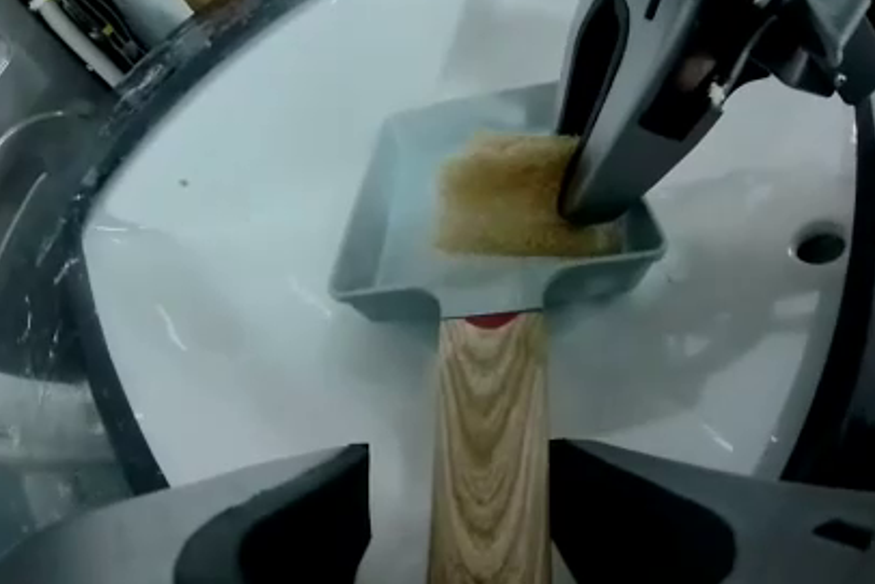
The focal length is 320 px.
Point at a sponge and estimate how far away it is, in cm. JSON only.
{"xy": [496, 192], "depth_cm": 13.8}
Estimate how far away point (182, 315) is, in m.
0.145
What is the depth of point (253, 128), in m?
0.192
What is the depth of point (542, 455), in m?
0.088
